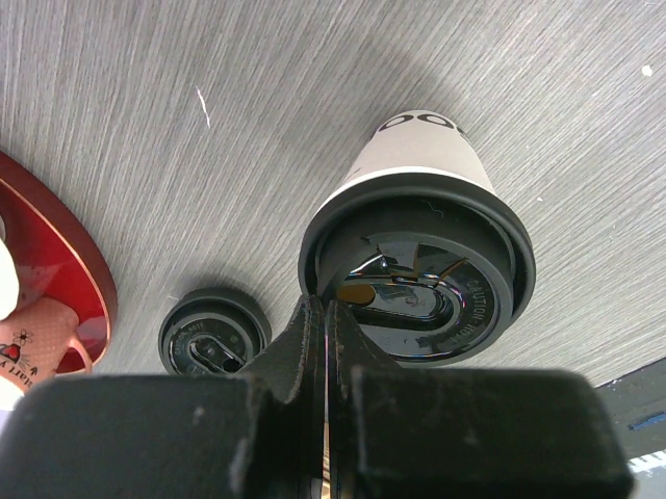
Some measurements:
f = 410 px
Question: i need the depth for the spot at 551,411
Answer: 3.2 cm.

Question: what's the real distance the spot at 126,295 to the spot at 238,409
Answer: 39.6 cm.

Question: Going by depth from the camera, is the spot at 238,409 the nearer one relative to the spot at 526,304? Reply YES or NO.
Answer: YES.

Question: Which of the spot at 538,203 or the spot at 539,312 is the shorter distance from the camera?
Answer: The spot at 538,203.

